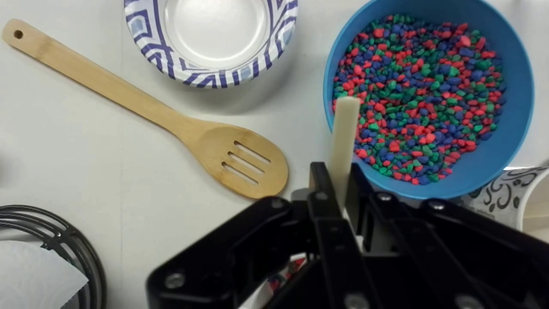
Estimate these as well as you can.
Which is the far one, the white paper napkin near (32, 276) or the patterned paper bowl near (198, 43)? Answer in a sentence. Of the pair the white paper napkin near (32, 276) and the patterned paper bowl near (198, 43), the one farther out is the patterned paper bowl.
